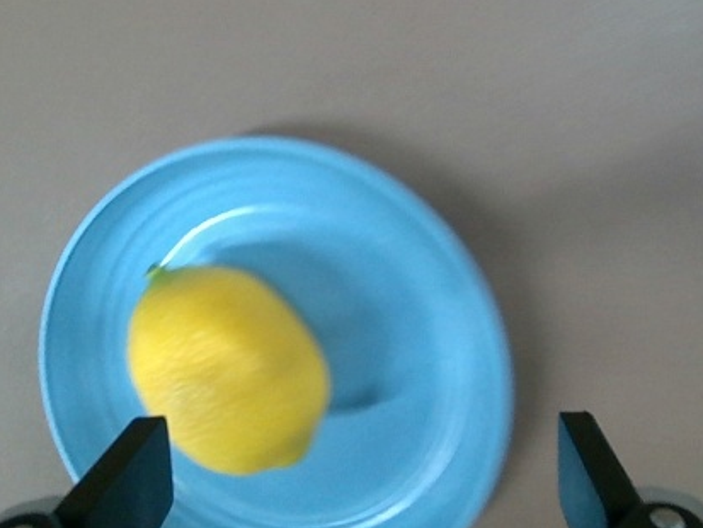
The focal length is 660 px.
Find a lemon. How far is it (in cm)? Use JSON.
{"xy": [225, 360], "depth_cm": 22.7}
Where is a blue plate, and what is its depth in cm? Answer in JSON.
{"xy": [395, 477], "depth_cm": 27.2}
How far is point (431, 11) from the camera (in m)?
0.26
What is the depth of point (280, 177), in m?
0.26
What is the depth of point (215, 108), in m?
0.28
